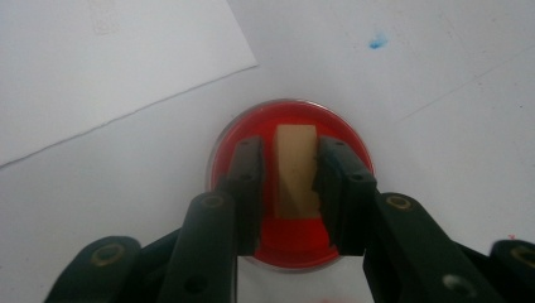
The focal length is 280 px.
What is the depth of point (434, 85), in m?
0.161
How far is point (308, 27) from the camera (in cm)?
15.7
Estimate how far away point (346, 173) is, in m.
0.076
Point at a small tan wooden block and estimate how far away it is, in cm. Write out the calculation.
Pixel: (295, 138)
Edges: (295, 125), (297, 217)
Size in pixels = √((297 − 295)² + (217 − 125)²) = 92 px
Real size ≈ 3.3 cm
Distance from the camera = focal length × real size ÷ size in pixels = 280 × 3.3 ÷ 92 = 10.0 cm
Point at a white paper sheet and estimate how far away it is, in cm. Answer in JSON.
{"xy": [101, 56], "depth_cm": 13.9}
